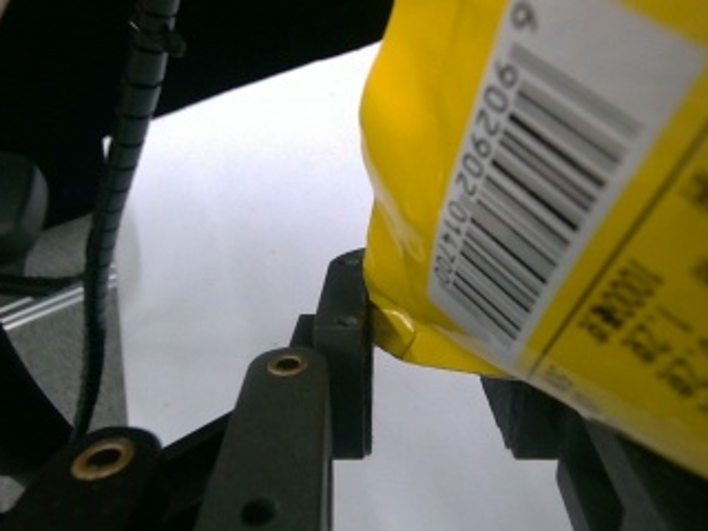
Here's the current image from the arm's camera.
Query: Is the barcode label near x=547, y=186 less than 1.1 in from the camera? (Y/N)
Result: N.
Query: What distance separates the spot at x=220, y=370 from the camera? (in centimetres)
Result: 24.1
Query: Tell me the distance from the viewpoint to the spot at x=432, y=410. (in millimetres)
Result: 205
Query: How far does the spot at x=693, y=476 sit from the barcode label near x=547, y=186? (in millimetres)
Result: 39
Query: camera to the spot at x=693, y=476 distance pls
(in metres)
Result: 0.054
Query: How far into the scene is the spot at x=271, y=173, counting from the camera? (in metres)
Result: 0.325
